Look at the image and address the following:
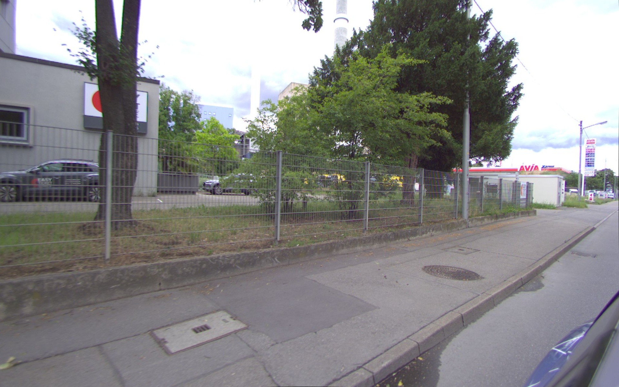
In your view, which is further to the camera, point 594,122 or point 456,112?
point 594,122

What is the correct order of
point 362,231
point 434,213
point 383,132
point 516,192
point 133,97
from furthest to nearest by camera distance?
point 516,192, point 434,213, point 383,132, point 362,231, point 133,97

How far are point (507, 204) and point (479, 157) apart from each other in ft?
24.0

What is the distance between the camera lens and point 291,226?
6.85m

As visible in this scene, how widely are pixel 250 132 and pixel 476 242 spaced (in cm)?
631

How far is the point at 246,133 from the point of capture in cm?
962

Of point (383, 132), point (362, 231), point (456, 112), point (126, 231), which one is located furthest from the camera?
point (456, 112)

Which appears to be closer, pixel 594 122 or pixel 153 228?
pixel 153 228

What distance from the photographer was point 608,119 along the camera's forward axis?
3094cm

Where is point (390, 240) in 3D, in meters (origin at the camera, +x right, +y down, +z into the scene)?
(1.96, 1.13, 7.39)

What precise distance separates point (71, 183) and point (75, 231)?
4.54ft

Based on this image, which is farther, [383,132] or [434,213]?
[434,213]

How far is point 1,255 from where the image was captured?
355cm

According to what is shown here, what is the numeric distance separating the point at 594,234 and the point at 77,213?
1558 cm

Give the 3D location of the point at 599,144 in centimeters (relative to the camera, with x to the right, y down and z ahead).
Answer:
(4762, -706, 5178)

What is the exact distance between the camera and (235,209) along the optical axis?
28.7ft

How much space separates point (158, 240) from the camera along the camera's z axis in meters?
4.84

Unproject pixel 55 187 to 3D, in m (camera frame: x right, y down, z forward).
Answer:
(-2.72, -0.03, 3.48)

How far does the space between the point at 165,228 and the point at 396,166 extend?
6229mm

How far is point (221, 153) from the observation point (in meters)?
32.1

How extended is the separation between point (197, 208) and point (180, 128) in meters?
54.8

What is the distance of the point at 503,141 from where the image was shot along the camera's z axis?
16.8 m

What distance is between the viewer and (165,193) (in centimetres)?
1670
